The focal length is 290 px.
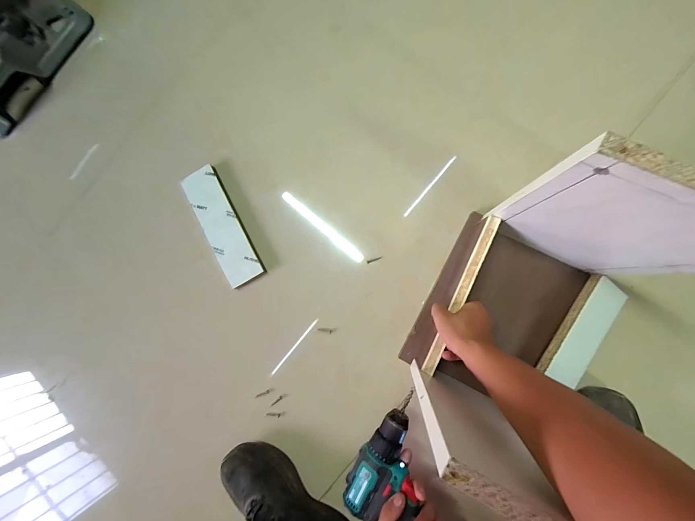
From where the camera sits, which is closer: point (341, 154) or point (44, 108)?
point (341, 154)

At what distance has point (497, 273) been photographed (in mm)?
507

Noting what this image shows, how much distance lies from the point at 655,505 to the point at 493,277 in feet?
1.209

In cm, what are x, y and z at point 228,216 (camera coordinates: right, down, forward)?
(-23.7, -8.8, 58.5)

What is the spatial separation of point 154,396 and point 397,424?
0.516 meters

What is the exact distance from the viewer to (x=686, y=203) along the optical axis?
23.5 centimetres

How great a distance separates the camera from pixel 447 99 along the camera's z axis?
584 millimetres

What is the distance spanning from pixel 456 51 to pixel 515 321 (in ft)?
1.682

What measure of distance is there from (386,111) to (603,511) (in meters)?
0.627

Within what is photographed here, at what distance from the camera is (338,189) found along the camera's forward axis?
1.967 feet

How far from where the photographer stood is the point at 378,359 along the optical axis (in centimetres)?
55.8

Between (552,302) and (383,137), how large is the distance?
1.425 feet

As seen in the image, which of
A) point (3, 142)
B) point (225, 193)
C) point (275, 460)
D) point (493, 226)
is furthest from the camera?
point (3, 142)

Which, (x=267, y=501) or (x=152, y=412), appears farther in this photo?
(x=152, y=412)

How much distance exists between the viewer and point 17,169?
26.36 inches

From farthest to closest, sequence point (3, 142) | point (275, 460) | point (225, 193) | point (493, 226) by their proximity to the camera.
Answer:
point (3, 142)
point (225, 193)
point (275, 460)
point (493, 226)

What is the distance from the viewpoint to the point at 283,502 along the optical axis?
0.484 meters

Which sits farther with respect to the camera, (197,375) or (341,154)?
(197,375)

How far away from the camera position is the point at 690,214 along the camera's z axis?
0.808 feet

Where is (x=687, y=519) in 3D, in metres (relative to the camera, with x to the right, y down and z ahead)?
(0.175, 0.133, 0.151)

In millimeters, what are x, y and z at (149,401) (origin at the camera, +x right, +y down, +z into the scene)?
(-415, 296, 613)

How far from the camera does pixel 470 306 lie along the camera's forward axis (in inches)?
17.02

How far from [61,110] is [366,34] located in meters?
0.770
